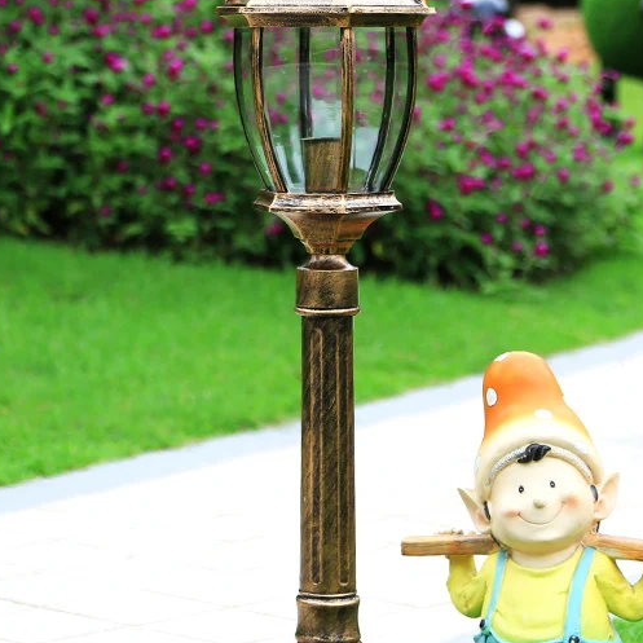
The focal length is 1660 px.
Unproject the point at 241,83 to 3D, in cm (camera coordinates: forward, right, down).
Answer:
(368, -18, -53)

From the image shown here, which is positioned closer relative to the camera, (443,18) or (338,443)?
(338,443)

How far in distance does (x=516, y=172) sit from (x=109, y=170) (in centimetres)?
270

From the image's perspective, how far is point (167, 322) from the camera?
31.1 ft

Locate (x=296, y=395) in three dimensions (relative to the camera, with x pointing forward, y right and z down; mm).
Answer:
(8436, -125, 375)

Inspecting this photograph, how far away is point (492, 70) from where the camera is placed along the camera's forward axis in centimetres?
1203

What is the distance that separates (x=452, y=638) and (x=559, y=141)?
7.25 m

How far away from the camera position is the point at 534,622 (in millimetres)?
3792

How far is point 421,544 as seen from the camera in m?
3.86

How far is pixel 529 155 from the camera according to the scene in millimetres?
11451

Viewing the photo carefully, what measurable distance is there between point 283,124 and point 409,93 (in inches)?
11.6

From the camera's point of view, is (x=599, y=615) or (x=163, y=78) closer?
(x=599, y=615)

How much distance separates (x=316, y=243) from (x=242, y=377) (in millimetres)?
4962

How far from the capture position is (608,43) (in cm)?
1965

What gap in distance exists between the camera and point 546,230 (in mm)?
11573

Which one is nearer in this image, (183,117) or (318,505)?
(318,505)

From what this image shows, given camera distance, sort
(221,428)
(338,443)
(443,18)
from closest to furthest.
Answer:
1. (338,443)
2. (221,428)
3. (443,18)

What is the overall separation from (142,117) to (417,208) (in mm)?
1883

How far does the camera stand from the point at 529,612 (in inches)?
150

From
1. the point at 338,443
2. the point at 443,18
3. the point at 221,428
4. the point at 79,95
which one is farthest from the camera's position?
the point at 443,18

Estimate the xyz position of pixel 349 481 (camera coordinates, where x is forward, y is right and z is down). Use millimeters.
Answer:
(3760, 65, 364)

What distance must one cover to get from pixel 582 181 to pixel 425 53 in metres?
1.46

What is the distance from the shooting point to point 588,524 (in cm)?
381
